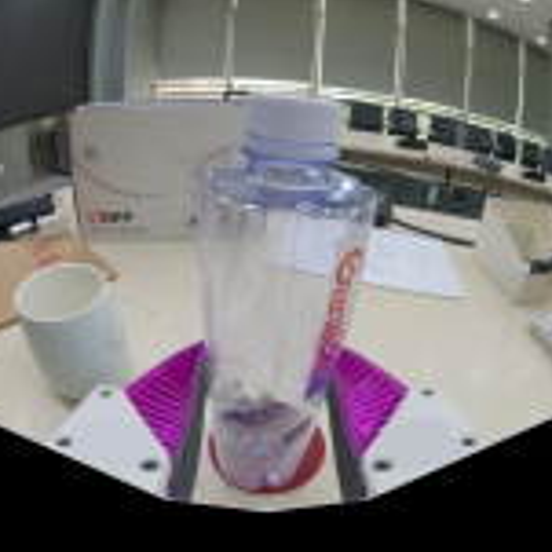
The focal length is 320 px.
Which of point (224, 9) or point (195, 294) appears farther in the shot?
point (224, 9)

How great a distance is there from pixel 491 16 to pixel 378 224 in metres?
5.599

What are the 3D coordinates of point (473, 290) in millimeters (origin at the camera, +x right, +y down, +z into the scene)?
(306, 35, 429)

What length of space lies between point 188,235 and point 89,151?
0.210 metres

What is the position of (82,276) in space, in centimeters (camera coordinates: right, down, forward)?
(-16.5, 0.6, 23.9)

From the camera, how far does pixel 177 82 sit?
168.82 inches

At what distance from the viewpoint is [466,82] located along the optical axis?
3946 millimetres

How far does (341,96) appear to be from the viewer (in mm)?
4365

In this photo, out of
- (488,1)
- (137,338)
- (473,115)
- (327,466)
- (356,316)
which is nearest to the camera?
(327,466)

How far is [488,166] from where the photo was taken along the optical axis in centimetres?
150.3

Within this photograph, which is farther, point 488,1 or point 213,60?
point 213,60

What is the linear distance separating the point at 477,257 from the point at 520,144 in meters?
6.004

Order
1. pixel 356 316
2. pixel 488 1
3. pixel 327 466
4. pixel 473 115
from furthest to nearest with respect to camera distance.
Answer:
pixel 473 115
pixel 488 1
pixel 356 316
pixel 327 466

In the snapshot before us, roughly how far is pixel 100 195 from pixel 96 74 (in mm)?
4374

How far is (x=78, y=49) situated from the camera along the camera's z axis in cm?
282.4

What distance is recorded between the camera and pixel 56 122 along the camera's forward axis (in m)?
3.149

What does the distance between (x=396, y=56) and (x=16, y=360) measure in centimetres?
551.4

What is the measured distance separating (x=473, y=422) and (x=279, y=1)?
5409mm

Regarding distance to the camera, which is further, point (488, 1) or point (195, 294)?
point (488, 1)

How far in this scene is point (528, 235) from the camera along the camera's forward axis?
17.45 inches

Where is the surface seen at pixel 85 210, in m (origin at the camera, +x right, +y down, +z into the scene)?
(-0.305, -0.094, 0.439)

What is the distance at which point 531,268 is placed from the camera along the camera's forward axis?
0.360m

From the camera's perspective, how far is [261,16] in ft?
12.126
